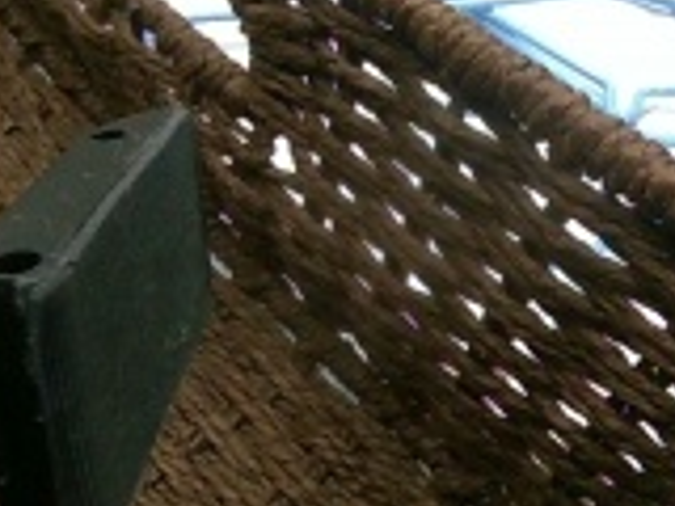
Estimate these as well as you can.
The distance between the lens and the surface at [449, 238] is 179 mm.
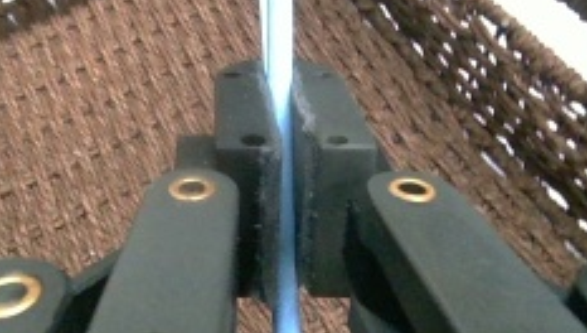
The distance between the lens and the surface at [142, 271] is 62 mm.
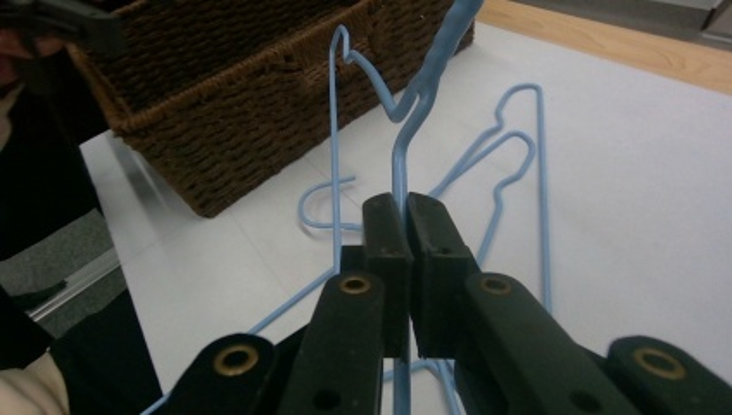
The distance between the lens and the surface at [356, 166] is 361 mm.
